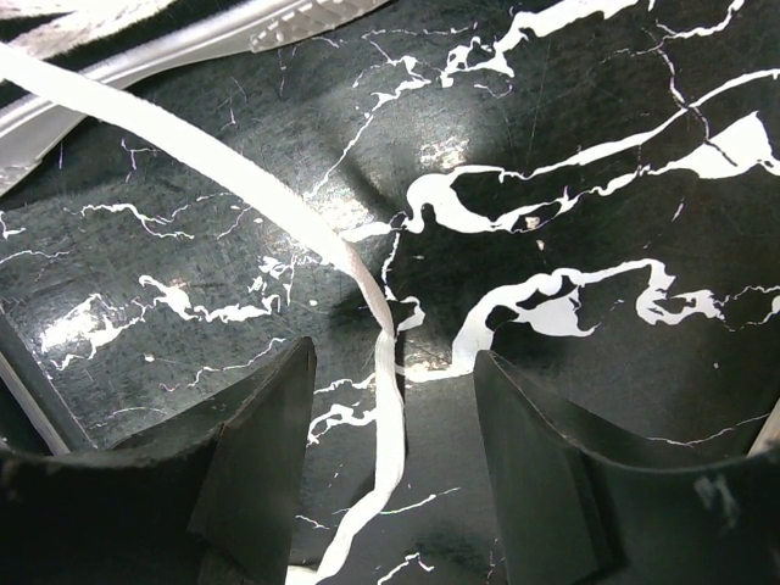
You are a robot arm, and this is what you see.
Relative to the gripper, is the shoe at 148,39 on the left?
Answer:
Yes.
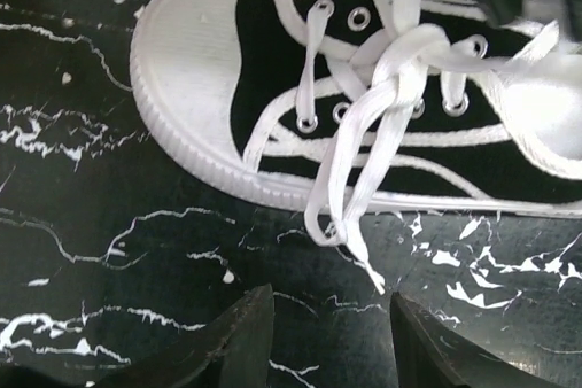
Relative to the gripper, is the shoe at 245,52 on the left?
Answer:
Yes.
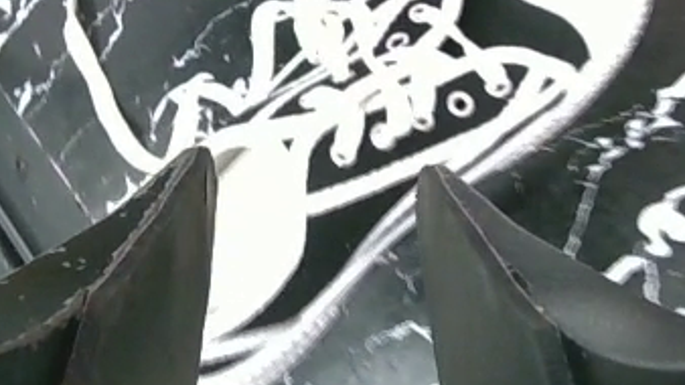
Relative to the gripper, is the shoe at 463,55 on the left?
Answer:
No.
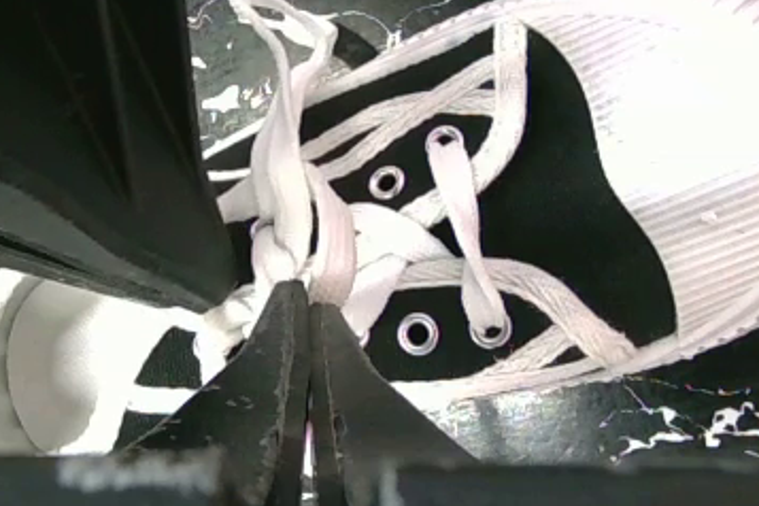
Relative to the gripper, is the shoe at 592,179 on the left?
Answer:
No.
